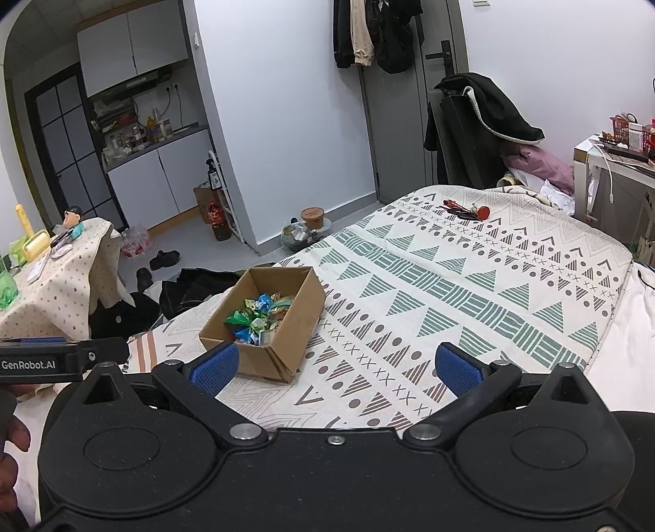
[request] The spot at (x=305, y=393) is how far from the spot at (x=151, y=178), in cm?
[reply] 256.8 centimeters.
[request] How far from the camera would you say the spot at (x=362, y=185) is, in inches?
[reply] 80.0 inches.
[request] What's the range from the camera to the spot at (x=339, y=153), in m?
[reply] 1.827 meters.
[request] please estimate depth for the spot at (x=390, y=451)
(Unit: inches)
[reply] 2.0 inches.
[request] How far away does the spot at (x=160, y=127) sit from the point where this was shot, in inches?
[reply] 83.8 inches.
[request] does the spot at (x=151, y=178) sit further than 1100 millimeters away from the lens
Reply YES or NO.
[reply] YES.
